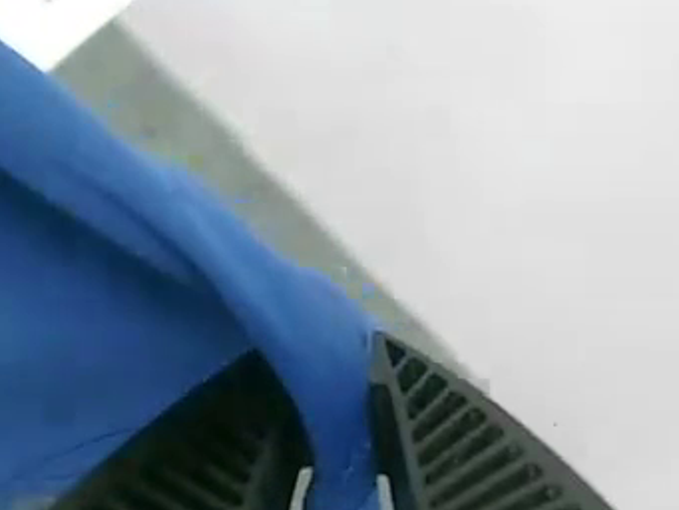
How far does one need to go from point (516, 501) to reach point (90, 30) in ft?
1.636

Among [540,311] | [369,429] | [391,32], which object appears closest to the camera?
[369,429]

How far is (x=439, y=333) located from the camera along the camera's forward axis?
68.2 centimetres

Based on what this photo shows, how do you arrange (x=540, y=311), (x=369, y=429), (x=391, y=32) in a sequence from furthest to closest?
(x=540, y=311) > (x=391, y=32) > (x=369, y=429)

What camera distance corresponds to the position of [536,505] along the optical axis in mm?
97

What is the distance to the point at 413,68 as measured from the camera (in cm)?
54.3

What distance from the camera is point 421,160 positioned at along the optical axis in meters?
0.585

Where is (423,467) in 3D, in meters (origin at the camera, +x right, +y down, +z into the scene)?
(0.010, 0.025, 0.107)

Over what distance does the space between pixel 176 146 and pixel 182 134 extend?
12 mm

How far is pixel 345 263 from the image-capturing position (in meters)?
0.635

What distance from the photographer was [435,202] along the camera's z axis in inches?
23.77

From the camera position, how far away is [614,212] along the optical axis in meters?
0.558

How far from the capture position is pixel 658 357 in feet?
2.051

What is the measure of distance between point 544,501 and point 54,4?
0.498 metres

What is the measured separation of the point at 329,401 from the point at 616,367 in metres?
0.564

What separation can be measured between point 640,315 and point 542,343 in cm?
7.9

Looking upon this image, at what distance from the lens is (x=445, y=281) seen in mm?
648

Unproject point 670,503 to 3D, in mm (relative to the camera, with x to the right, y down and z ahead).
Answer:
(253, 190, 683)

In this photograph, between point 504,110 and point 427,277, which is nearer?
point 504,110

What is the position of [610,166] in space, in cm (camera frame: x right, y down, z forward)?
(16.6, -5.4, 53.7)

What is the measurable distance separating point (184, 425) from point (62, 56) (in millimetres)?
453
